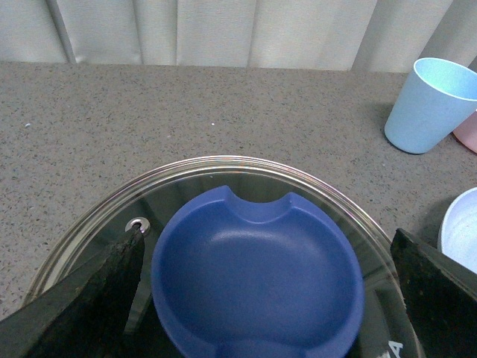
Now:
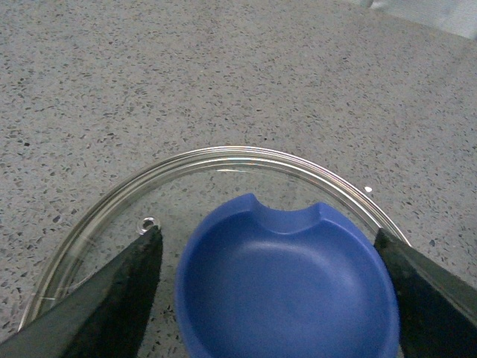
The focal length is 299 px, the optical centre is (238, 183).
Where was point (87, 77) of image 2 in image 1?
out of view
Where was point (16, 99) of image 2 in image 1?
out of view
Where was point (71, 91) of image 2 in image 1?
out of view
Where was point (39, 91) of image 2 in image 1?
out of view
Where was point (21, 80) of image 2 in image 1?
out of view
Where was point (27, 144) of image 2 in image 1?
out of view
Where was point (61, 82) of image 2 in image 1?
out of view
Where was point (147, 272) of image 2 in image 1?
on the gripper
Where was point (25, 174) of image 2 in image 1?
out of view
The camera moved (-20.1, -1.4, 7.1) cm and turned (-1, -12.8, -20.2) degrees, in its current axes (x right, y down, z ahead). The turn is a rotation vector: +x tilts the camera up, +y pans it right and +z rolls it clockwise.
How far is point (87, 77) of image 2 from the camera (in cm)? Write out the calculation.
In image 1: out of view, so can't triangulate
Estimated depth ≈ 18.3 cm
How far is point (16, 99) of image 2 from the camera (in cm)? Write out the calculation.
In image 1: out of view, so can't triangulate
Estimated depth ≈ 16.4 cm
